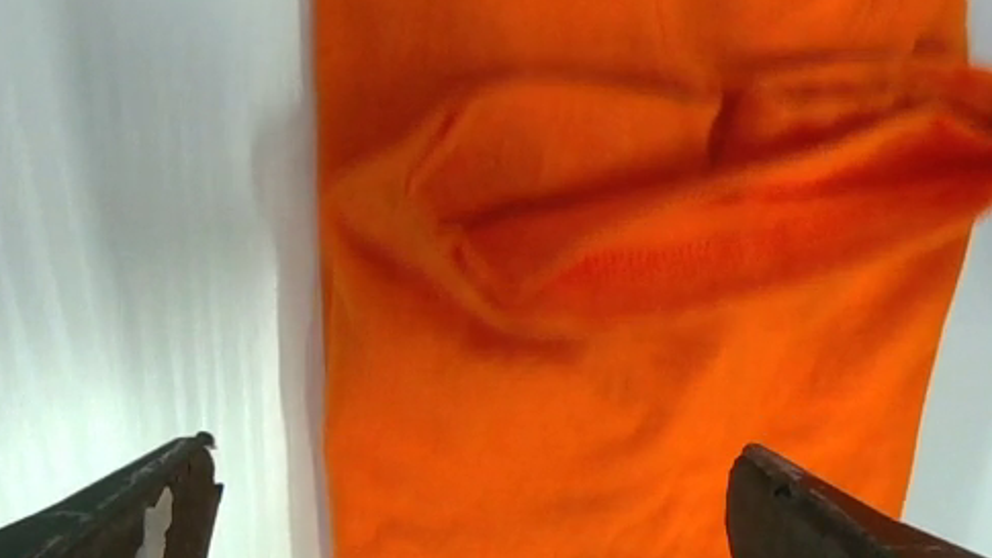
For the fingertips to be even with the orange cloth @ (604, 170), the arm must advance 9.6 cm.
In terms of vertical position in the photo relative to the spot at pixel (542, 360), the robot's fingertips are further down.
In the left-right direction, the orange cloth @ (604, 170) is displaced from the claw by 3.5 cm to the right.
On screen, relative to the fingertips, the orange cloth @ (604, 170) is higher.
